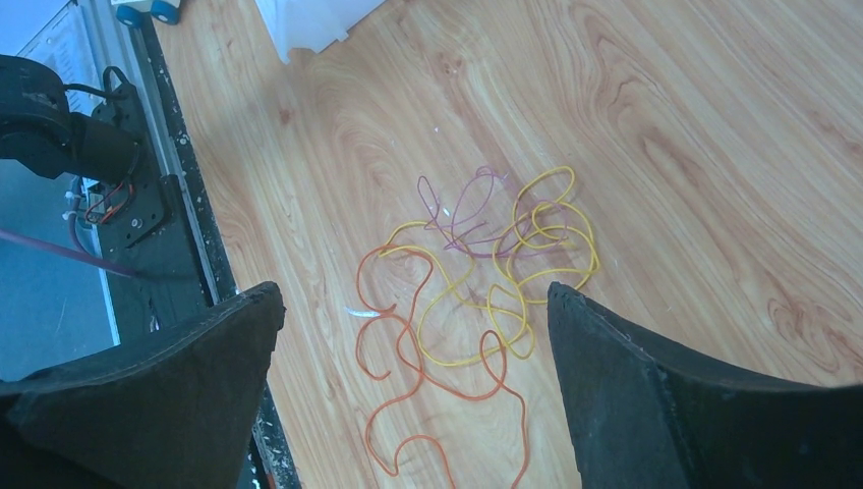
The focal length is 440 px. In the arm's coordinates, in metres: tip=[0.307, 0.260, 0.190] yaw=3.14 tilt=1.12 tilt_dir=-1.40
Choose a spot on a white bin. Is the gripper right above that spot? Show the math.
White bin: pixel (306, 22)
Spot straight below the gripper: (505, 315)
Offset right in the image ≈ -0.154 m
Offset up in the image ≈ 0.252 m
Image right, in the arm's axes = (cos(yaw), sin(yaw)) = (cos(3.14), sin(3.14)) = (-1.000, 0.002)
Image up, in the arm's axes = (-sin(yaw), cos(yaw)) = (-0.002, -1.000)
Move = offset right × image right + offset up × image up = -0.154 × (-1.000, 0.002) + 0.252 × (-0.002, -1.000) = (0.153, -0.252) m
Goal = tip + move = (0.307, 0.260) + (0.153, -0.252) = (0.460, 0.008) m
Length of the move = √(0.153² + (-0.252)²) = 0.295 m
Lined up (within 0.02 m)? 0.295 ≥ 0.02, so no
